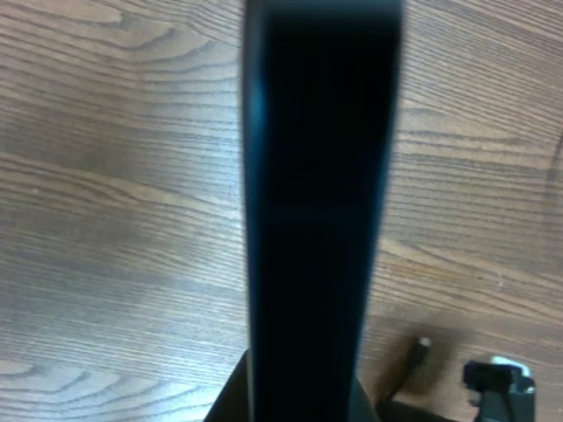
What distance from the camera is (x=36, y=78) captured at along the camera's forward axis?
32.1 centimetres

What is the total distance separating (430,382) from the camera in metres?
0.438

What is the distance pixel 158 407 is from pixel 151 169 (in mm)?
204

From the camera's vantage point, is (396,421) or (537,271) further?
(537,271)

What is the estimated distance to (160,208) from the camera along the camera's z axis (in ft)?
1.166

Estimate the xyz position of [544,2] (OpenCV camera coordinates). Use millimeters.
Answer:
(238, -189, 403)

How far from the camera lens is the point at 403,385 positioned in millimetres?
431

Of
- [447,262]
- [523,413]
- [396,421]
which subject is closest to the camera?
[523,413]

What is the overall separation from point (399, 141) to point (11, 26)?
314mm

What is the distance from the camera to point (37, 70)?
321 mm

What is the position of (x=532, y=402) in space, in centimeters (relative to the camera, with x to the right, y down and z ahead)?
(19.1, 14.6, 33.9)

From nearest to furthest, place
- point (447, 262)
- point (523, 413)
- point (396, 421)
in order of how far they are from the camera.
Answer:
point (523, 413) < point (396, 421) < point (447, 262)

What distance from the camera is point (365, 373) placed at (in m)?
0.419

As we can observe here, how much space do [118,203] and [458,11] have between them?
0.329 meters

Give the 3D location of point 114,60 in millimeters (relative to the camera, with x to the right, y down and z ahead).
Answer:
(-125, -112, 331)

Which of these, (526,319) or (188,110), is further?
(526,319)

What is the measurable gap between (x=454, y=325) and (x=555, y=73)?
10.07 inches

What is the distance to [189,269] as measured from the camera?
36.8cm

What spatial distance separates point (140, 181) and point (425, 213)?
0.822 feet

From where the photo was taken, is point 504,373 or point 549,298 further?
point 549,298

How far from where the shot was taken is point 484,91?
40.3 cm

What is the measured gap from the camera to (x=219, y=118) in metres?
0.355

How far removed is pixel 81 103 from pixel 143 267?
0.135 m
